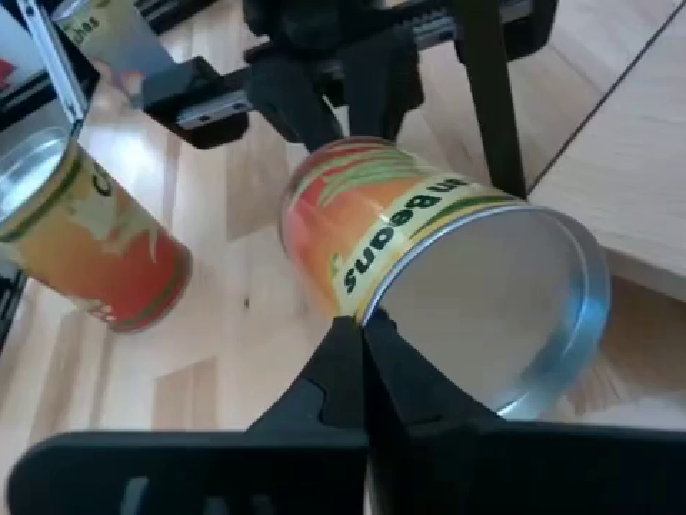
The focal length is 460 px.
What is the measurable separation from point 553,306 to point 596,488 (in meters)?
0.10

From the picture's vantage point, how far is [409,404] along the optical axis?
0.07 m

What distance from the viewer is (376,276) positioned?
0.10 metres

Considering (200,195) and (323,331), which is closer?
(323,331)

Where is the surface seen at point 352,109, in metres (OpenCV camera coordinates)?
(0.003, -0.063, 0.198)

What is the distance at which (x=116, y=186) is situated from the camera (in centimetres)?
23.8

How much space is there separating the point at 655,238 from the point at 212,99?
0.609ft

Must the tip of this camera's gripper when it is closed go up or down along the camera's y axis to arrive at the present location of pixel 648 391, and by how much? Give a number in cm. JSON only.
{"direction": "down", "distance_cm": 2.2}

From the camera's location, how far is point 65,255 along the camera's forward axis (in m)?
0.21

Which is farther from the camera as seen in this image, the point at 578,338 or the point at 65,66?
the point at 65,66

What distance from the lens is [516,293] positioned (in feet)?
0.41

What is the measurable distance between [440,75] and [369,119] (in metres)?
0.15

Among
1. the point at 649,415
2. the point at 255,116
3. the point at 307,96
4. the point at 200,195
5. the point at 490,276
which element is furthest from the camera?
the point at 255,116

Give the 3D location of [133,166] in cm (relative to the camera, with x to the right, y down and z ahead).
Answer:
(-20.3, -8.8, 43.1)

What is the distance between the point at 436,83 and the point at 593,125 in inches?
6.43

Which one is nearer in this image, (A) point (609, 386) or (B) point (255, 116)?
(A) point (609, 386)

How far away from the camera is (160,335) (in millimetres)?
261

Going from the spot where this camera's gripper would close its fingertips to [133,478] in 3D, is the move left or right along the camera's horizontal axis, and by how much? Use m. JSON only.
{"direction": "left", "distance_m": 0.017}

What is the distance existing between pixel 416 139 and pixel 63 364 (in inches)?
10.28

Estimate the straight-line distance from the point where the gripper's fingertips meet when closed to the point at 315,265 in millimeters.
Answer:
30

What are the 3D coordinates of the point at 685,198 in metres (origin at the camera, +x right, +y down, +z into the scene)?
(0.096, -0.017, 0.138)

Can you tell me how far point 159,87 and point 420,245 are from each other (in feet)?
0.60

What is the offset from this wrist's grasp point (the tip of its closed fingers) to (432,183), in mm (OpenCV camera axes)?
(20, -38, 7)

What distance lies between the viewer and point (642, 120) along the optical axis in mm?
162

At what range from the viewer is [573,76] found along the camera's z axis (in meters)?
0.27

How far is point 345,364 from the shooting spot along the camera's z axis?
7.9 cm

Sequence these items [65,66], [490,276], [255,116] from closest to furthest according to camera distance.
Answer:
1. [490,276]
2. [255,116]
3. [65,66]
